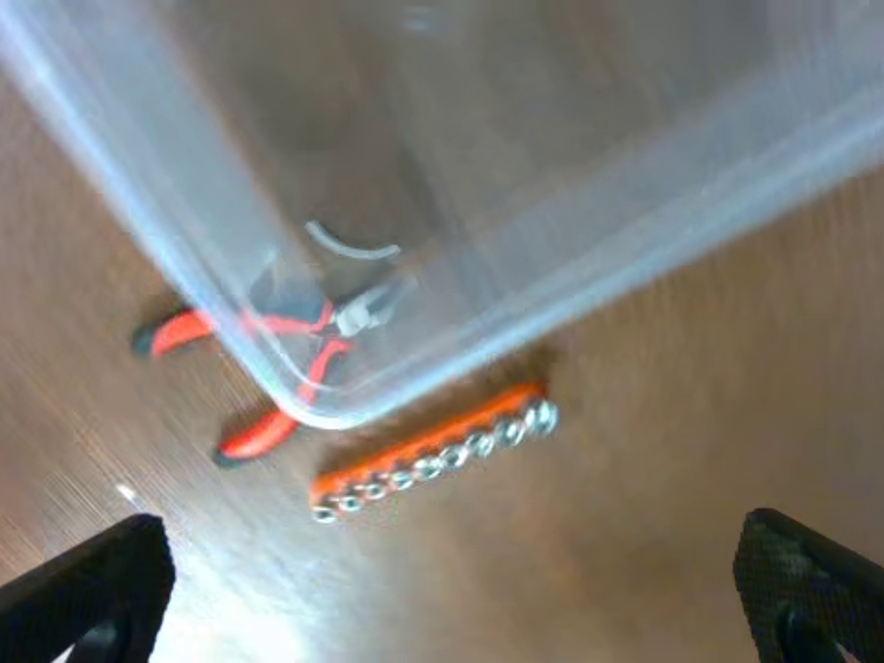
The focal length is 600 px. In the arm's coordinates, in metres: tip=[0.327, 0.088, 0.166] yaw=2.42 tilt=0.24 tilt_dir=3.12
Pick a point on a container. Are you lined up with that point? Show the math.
Container: pixel (553, 140)
Where the gripper would land: (385, 289)
Gap right in the image ≈ 0.074 m
Gap up in the image ≈ 0.063 m
Image right, in the arm's axes = (cos(yaw), sin(yaw)) = (cos(2.42), sin(2.42)) = (-0.751, 0.661)
Image up, in the arm's axes = (-sin(yaw), cos(yaw)) = (-0.661, -0.751)
Move = gap right × image right + gap up × image up = 0.074 × (-0.751, 0.661) + 0.063 × (-0.661, -0.751) = (-0.097, 0.002) m
New position = tip + move = (0.327, 0.088) + (-0.097, 0.002) = (0.230, 0.090) m
Length of the move = √((-0.097)² + 0.002²) = 0.097 m
Lined up (within 0.02 m)? 0.097 ≥ 0.02, so no
